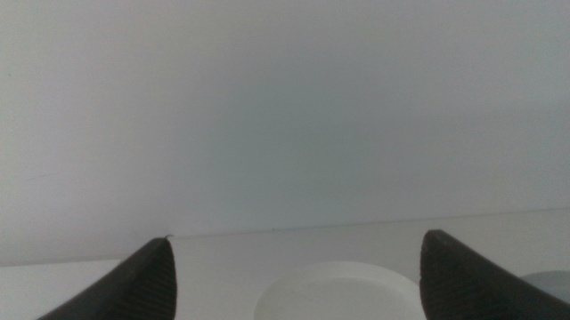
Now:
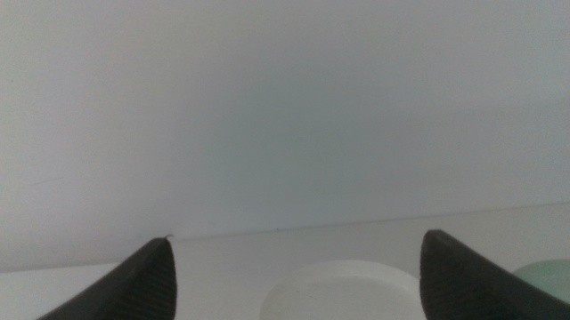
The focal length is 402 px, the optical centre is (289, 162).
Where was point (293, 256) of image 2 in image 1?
[290, 256]
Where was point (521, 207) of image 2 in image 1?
[518, 212]
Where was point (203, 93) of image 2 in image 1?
[204, 92]
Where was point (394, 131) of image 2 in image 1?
[393, 134]
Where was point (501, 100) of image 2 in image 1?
[501, 106]
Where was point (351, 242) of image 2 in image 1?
[348, 243]
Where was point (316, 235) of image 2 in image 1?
[313, 236]
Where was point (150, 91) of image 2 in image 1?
[150, 88]
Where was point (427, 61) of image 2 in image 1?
[427, 65]
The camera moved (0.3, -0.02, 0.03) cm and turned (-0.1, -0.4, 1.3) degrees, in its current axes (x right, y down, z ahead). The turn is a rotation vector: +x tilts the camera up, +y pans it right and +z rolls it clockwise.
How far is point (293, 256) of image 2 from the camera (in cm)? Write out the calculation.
Match in image 1: (290, 256)
Lens distortion: small
Without the rotation = (290, 256) rotated by (0.1, 0.4, -1.3) degrees = (295, 255)
Parallax in x = 295 - 293 = 2 px, too small to triangulate
Depth: about 57.2 cm
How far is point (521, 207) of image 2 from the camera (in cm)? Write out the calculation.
Match in image 1: (518, 212)
Lens distortion: small
Without the rotation = (518, 212) rotated by (0.1, 0.4, -1.3) degrees = (523, 206)
Parallax in x = 523 - 521 = 2 px, too small to triangulate
Depth: about 64.2 cm
